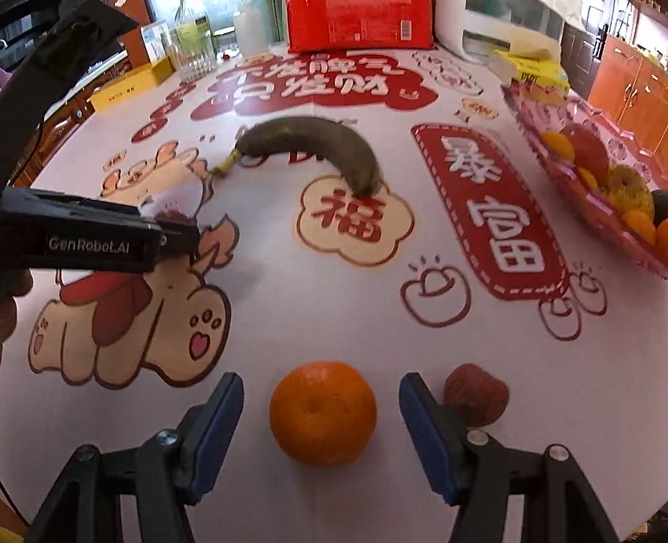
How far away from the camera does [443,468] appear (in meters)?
0.064

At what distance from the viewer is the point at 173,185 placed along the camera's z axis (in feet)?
0.791

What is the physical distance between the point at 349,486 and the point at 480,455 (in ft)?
0.259

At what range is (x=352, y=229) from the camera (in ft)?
0.651

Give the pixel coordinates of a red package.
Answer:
(360, 15)

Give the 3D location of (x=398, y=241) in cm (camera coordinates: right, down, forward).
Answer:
(4.2, -2.0, 19.2)

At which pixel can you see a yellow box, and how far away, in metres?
[133,86], 0.439 metres

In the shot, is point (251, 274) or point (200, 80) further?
point (200, 80)

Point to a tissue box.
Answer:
(537, 74)

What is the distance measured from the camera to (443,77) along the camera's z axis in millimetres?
375

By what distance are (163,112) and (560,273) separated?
51.9cm

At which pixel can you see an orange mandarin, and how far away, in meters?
(323, 414), 0.102 meters

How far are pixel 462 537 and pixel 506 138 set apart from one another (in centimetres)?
35.3

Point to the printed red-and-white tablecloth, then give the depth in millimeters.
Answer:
[345, 305], 167 millimeters

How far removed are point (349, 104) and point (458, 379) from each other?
1.006ft

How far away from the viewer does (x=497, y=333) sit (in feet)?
0.503

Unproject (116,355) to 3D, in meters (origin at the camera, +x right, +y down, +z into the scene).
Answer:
(-0.141, 0.051, 0.152)

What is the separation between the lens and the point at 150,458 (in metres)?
0.056

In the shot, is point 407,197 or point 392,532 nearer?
point 392,532

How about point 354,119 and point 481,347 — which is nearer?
point 481,347

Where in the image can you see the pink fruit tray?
(615, 216)

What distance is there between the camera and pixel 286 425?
103mm

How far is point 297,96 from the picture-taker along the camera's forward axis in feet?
1.075
